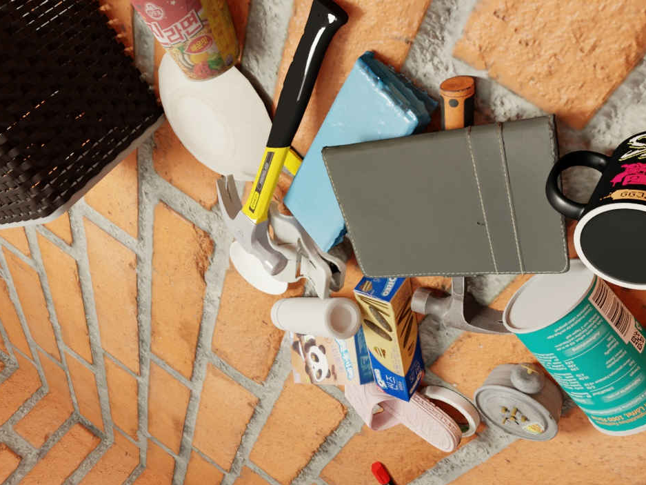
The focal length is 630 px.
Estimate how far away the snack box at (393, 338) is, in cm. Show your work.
Edge pixels: (380, 278), (400, 399)
Actual span parallel to the image plane ~ 16.4 cm
Span in the image = sqrt((400 - 380)**2 + (399 - 278)**2) = 123 px
Depth = focal length * actual span / span in the image = 630 * 16.4 / 123 = 84.0 cm
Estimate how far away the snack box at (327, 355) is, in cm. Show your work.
Edge pixels: (291, 358), (369, 358)
Actual span parallel to the image plane ~ 11.8 cm
Span in the image = 369 - 291 = 78 px
Depth = focal length * actual span / span in the image = 630 * 11.8 / 78 = 95.3 cm
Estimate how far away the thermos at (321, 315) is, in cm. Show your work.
Edge pixels: (270, 317), (361, 317)
Actual span parallel to the image plane ~ 12.7 cm
Span in the image = 361 - 270 = 91 px
Depth = focal length * actual span / span in the image = 630 * 12.7 / 91 = 87.9 cm
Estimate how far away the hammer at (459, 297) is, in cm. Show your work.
Edge pixels: (447, 78), (483, 334)
Actual span parallel to the image plane ~ 26.5 cm
Span in the image = sqrt((483 - 447)**2 + (334 - 78)**2) = 259 px
Depth = focal length * actual span / span in the image = 630 * 26.5 / 259 = 64.5 cm
